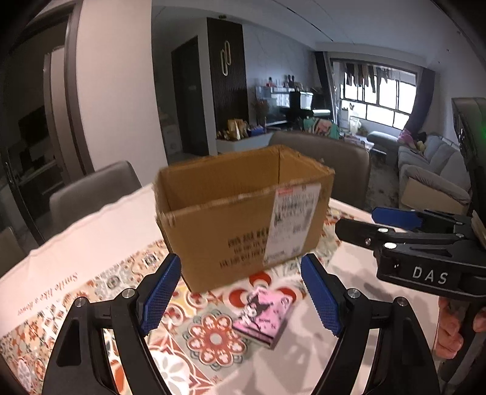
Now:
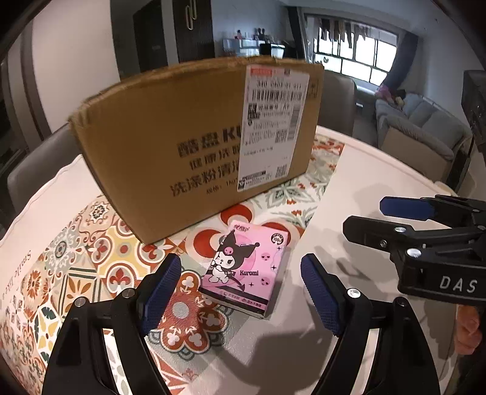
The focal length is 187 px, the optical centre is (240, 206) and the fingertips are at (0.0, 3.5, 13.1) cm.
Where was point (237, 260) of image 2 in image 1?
[258, 312]
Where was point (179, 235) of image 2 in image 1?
[218, 289]
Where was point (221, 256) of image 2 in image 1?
[248, 309]
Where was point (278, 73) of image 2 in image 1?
[297, 190]
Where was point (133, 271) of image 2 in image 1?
[182, 310]
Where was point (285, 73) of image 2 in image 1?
[302, 188]
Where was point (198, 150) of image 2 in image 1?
[240, 243]
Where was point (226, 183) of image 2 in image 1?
[256, 260]
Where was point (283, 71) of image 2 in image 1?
[301, 188]
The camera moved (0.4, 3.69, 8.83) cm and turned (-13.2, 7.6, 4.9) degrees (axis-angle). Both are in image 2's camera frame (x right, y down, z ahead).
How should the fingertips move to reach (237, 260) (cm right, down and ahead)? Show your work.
In image 1: (258, 312)
Lens distortion: too large to triangulate
Estimated depth ≈ 13.7 cm
Right of the camera = (x - centre x) * depth / focal length = (237 - 240) * 13.7 / 187 = -0.2 cm
Down from the camera = (y - centre y) * depth / focal length = (260 - 206) * 13.7 / 187 = 4.0 cm
From the fingertips = (right, down, depth) - fingertips = (-0.2, 4.0, 13.7) - (0.0, 3.5, 13.1) = (-0.2, 0.5, 0.6) cm
Between the fingers? yes
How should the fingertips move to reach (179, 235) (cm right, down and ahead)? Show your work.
In image 1: (218, 289)
Lens distortion: too large to triangulate
Estimated depth ≈ 18.8 cm
Right of the camera ≈ -6.5 cm
Down from the camera ≈ 3.0 cm
From the fingertips = (right, down, depth) - fingertips = (-6.5, 3.0, 18.8) - (0.0, 3.5, 13.1) = (-6.5, -0.5, 5.7) cm
Between the fingers? no
